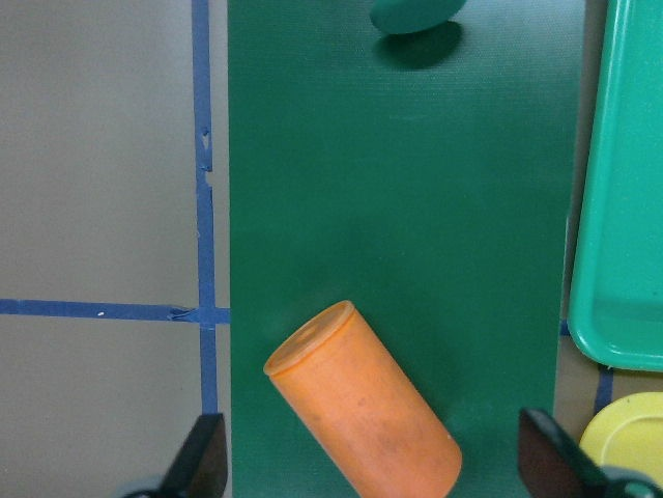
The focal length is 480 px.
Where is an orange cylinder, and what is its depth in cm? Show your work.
Position in the image: (335, 372)
Edges: (324, 447), (410, 383)
Size in pixels = sqrt((410 - 324)^2 + (447 - 383)^2) = 107 px
Actual size ≈ 4.3 cm
Distance = focal length * actual size / size in pixels = 480 * 4.3 / 107 = 19.3 cm
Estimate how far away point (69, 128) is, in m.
0.288
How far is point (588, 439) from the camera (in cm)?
25.7
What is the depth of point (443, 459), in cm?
19.3
